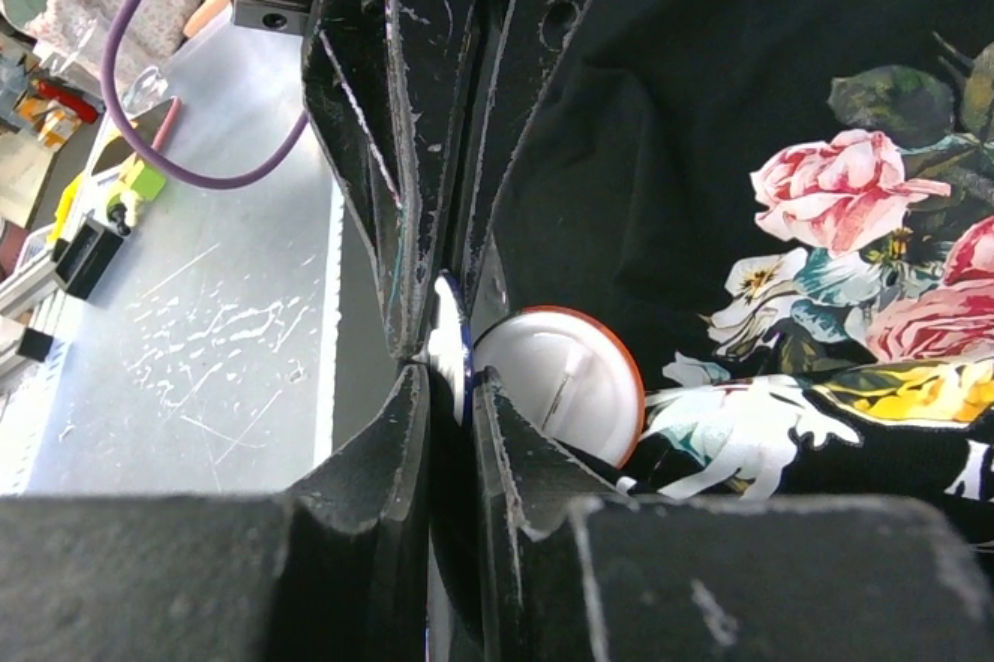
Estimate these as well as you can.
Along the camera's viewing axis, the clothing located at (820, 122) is 237 mm out.
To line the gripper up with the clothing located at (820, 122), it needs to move 134 mm right.
